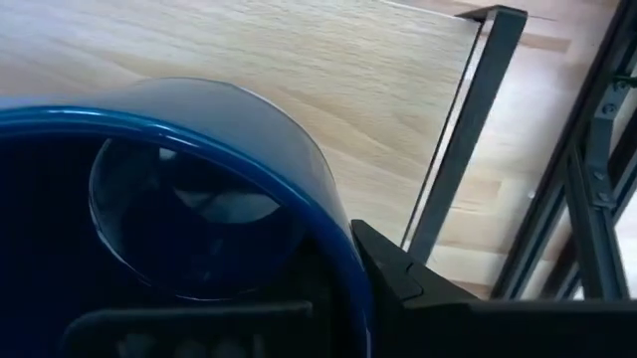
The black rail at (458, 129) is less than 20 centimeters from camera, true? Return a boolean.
true

